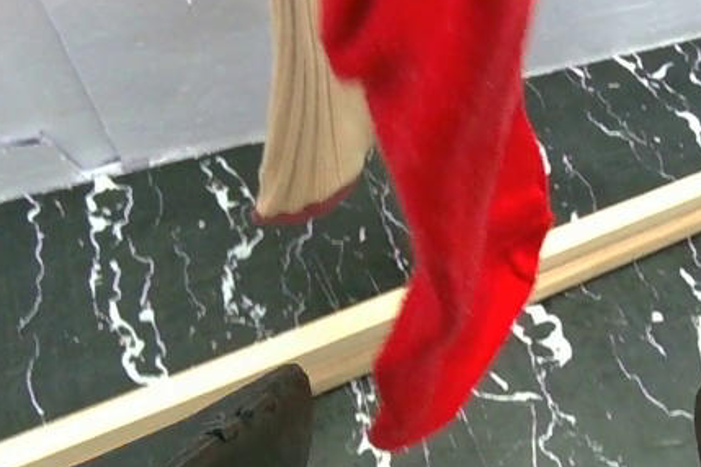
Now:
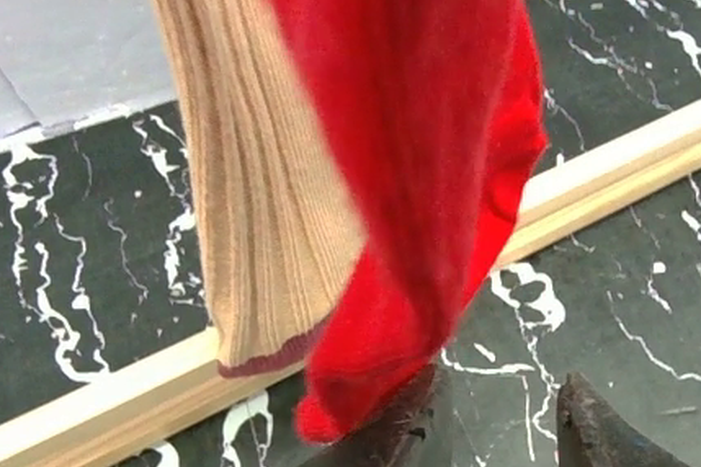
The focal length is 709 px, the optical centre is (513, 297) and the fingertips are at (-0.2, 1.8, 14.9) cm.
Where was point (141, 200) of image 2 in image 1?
[204, 230]
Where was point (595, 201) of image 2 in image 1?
[603, 255]
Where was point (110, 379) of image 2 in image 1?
[167, 382]
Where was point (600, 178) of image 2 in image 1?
[608, 235]
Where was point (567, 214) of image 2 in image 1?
[578, 265]
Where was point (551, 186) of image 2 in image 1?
[565, 240]
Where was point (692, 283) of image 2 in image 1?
[686, 332]
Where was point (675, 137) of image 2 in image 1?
[676, 204]
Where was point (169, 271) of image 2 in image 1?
[225, 293]
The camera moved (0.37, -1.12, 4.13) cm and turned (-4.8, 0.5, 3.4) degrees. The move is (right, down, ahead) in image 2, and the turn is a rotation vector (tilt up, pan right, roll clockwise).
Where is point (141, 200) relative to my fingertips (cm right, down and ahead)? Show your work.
In image 1: (204, 230)
Lens distortion: small
Corrected for the turn = (204, 230) rotated by (4.8, -0.5, -3.4) degrees = (188, 188)
Disparity in x = 188 − 141 = 47 px
Pixels from centre = 188 − 513 = -325 px
Depth = (focal length × move right − pixels from centre × move ahead) ÷ disparity = (709 × 0.37 − (-325) × 4.13) ÷ 47 = (262.33 − (-1342.25)) ÷ 47 = 1604.58 ÷ 47 = 34.1 cm
Right of the camera ≈ -18.1 cm
Down from the camera ≈ -4.7 cm
Offset = (right, down, depth) − fingertips = (-18.1, -4.7, 34.1) − (-0.2, 1.8, 14.9) = (-17.9, -6.5, 19.2) cm
Would closing now pinch that exact spot? no
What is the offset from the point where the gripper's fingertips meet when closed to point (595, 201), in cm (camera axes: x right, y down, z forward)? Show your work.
In image 1: (603, 255)
Lens distortion: small
Corrected for the turn = (603, 255) rotated by (4.8, -0.5, -3.4) degrees = (593, 190)
Disparity in y = 190 − 201 = -11 px
Pixels from centre = 190 − 297 = -107 px
Depth = (focal length × move down − pixels from centre × move ahead) ÷ disparity = (709 × (-1.12) − (-107) × 4.13) ÷ (-11) = (-794.08 − (-441.91)) ÷ (-11) = -352.17 ÷ (-11) = 32.0 cm
Right of the camera = (x − centre x) × depth ÷ focal length = (595 − 513) × 32.0 ÷ 709 = 3.7 cm
Down from the camera = (y − centre y) × depth ÷ focal length = (201 − 297) × 32.0 ÷ 709 = -4.3 cm
Offset = (right, down, depth) − fingertips = (3.7, -4.3, 32.0) − (-0.2, 1.8, 14.9) = (3.9, -6.1, 17.1) cm
Would closing now pinch that exact spot? no
